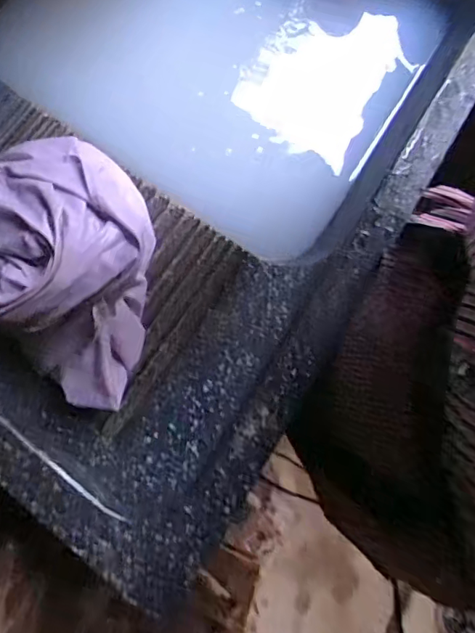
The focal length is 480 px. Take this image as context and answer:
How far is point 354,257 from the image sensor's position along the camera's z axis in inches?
19.41

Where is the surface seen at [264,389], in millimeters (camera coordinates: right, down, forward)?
(17, 52, 491)

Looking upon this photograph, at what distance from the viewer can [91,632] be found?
90.2 cm

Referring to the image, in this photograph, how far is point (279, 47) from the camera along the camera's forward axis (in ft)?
2.168

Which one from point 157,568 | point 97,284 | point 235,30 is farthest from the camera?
point 235,30

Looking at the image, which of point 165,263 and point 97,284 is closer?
point 97,284

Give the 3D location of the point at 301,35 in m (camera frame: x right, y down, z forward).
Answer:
(0.100, -0.414, 0.640)

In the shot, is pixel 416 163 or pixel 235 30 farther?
pixel 235 30

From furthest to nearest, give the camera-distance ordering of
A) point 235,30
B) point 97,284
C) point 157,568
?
point 235,30
point 157,568
point 97,284

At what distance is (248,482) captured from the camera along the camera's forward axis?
0.483 m

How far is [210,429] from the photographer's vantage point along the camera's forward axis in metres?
0.493

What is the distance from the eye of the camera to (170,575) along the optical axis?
0.475 meters

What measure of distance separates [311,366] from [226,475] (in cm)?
11.7

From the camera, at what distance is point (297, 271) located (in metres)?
0.503

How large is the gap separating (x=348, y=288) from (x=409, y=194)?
117 millimetres

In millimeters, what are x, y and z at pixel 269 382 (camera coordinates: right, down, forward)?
(22, 46, 490)

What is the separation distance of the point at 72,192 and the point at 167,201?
126 mm

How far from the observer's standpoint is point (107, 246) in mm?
404

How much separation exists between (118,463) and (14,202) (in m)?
0.254

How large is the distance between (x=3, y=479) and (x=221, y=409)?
19.8 cm

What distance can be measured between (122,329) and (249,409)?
0.135 m

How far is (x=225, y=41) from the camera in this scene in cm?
65.7
